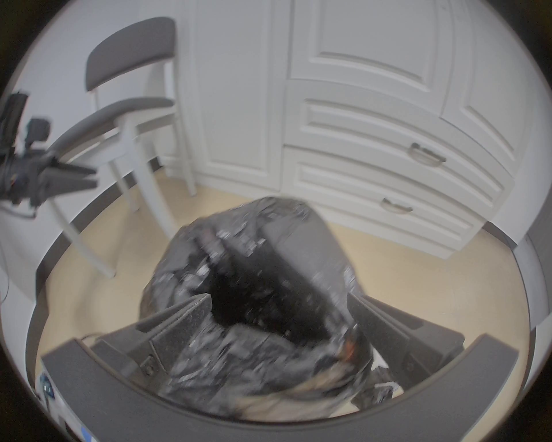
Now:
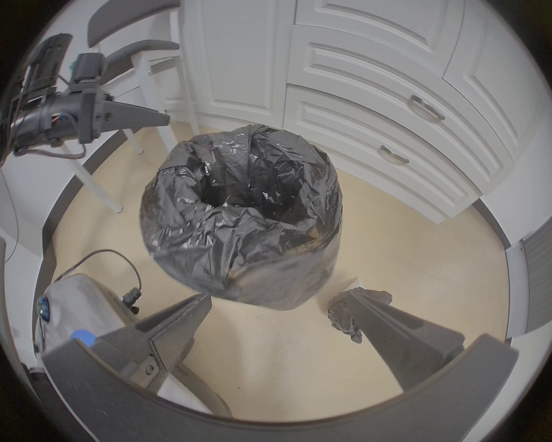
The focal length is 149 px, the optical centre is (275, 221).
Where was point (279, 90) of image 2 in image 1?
[275, 150]
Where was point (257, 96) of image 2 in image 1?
[253, 157]
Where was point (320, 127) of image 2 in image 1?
[319, 186]
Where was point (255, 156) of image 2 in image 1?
[259, 246]
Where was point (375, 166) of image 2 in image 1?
[378, 219]
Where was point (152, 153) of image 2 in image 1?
[148, 211]
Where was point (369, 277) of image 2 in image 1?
hidden
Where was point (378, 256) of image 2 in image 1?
hidden
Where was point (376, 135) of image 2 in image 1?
[378, 188]
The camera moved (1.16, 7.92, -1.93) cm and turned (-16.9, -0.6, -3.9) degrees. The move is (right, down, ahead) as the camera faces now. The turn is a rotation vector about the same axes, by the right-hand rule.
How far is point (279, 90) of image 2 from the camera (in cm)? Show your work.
Same point in image 1: (275, 150)
Lens distortion: too large to triangulate
Depth by eye ≈ 38.9 cm
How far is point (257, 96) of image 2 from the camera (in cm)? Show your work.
Same point in image 1: (253, 157)
Lens distortion: too large to triangulate
Depth by eye ≈ 43.2 cm
